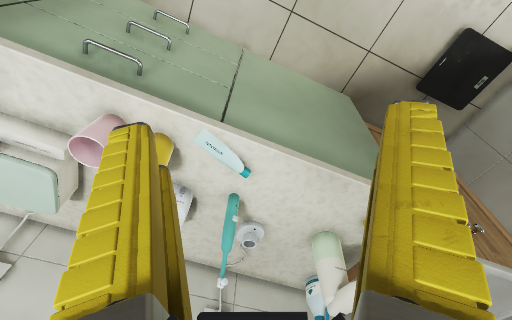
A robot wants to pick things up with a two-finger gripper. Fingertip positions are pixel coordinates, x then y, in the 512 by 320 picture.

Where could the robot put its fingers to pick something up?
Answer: [[210, 269], [238, 269]]

